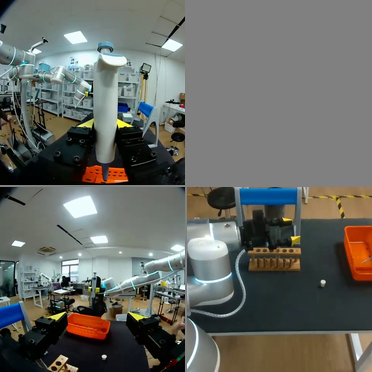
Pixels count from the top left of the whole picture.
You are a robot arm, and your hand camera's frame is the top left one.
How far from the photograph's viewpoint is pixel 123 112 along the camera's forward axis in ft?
6.56

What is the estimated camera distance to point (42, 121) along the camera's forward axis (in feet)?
6.88

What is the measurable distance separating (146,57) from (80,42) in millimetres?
2408

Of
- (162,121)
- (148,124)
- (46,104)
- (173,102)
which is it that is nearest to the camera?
(148,124)

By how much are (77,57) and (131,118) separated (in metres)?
3.00

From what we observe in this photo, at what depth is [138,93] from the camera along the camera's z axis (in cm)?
191.5

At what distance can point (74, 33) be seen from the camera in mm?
1845

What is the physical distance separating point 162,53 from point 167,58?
435 mm

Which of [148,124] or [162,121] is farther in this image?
[162,121]

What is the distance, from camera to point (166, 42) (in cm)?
124.1

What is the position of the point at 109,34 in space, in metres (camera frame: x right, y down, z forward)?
(0.400, -1.613, 1.808)

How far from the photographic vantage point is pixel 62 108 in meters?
2.68

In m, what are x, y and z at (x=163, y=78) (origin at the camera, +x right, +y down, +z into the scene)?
(2.551, -0.522, 2.080)

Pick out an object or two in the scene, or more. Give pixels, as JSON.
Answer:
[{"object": "blue-capped white plastic pipette", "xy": [105, 96]}]

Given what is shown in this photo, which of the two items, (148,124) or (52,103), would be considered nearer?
(148,124)

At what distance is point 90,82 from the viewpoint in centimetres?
277.3

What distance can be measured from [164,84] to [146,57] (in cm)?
124.5

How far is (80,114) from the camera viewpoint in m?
2.32
